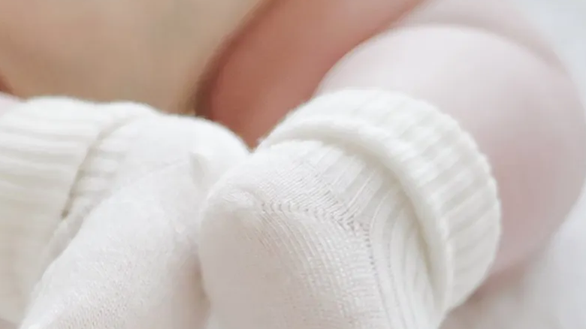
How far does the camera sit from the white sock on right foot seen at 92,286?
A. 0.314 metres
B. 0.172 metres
A.

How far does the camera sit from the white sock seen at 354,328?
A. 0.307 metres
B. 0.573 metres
A.

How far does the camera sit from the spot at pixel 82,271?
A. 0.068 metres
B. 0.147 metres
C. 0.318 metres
C.

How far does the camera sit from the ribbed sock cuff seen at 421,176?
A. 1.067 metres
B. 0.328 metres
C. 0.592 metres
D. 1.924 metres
B.

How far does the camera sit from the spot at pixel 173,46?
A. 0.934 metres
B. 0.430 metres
B.

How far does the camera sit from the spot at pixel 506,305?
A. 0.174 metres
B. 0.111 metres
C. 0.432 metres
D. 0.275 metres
C.

